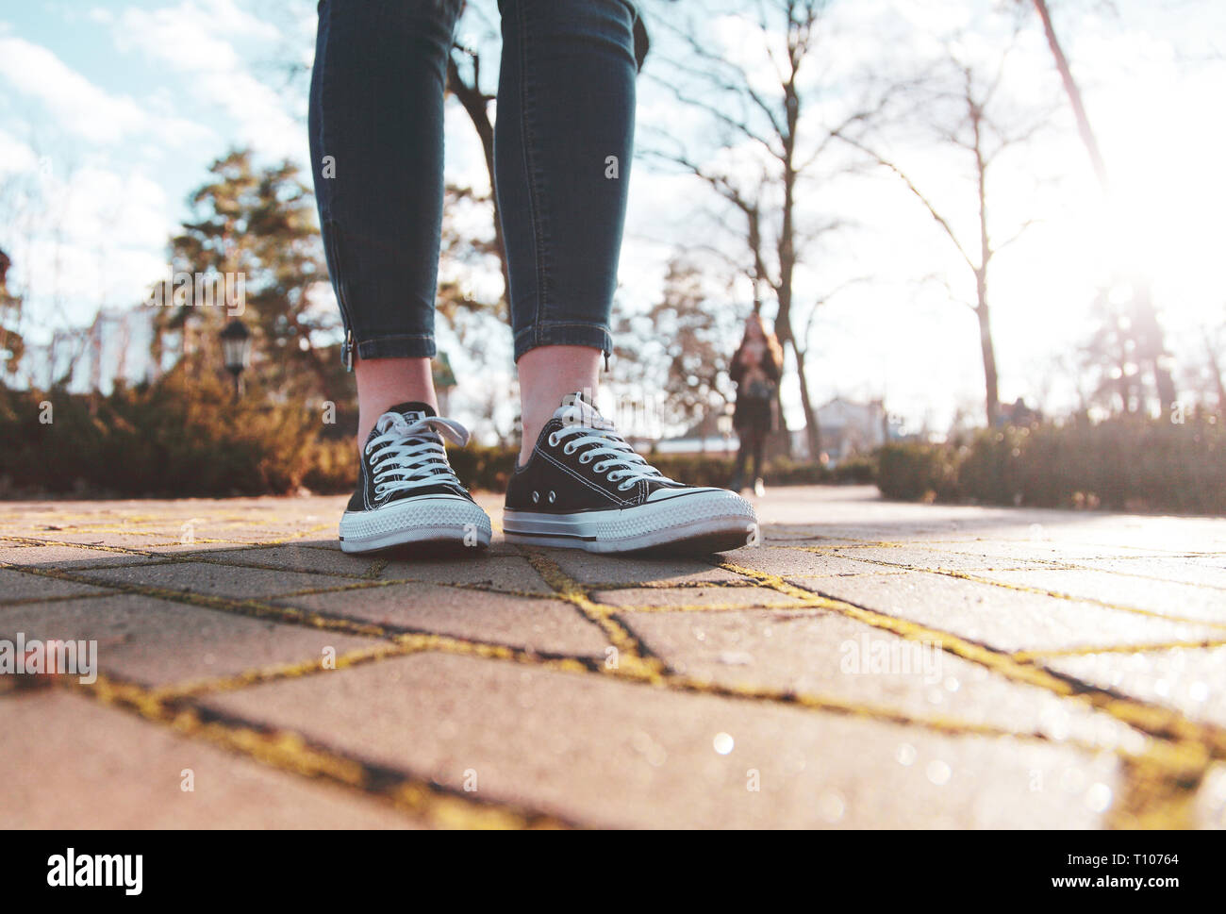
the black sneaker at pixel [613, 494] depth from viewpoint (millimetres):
688
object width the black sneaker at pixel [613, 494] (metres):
0.086
